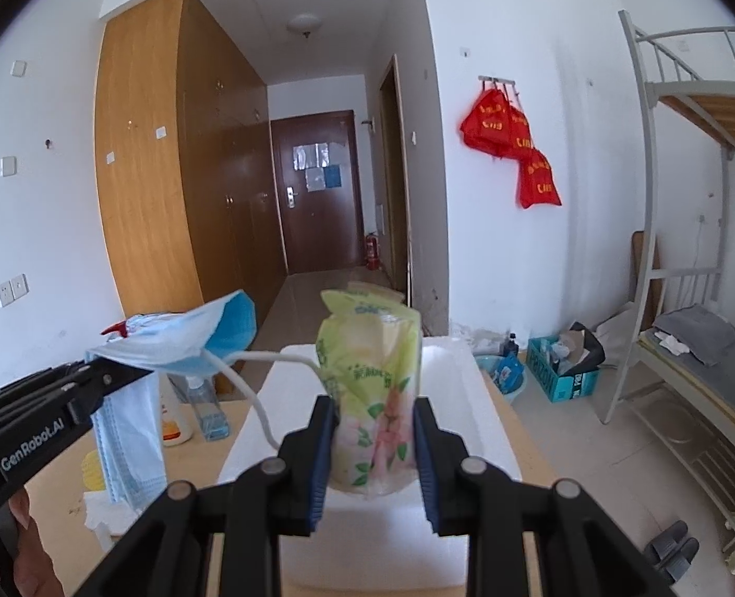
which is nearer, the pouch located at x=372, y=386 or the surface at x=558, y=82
The pouch located at x=372, y=386.
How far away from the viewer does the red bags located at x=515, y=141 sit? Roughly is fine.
1189 mm.
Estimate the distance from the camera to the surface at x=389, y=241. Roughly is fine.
3012 mm.
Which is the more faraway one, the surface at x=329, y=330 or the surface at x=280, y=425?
The surface at x=280, y=425.
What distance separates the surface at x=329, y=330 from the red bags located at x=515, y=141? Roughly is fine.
1445 mm.
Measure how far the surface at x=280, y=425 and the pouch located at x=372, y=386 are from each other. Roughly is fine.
133 mm.
